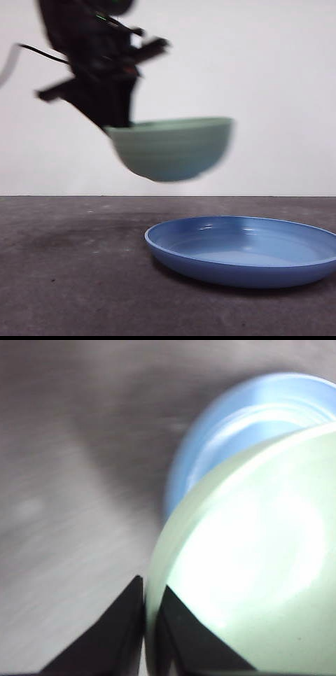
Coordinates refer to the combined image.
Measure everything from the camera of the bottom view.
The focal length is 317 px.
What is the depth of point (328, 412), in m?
0.25
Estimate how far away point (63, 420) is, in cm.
22.5
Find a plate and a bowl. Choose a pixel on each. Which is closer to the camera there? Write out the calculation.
Plate: pixel (248, 424), depth ≈ 24.8 cm
Bowl: pixel (269, 558), depth ≈ 15.3 cm
Comparison: 15.3 < 24.8
Closer: bowl
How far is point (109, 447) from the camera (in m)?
0.23
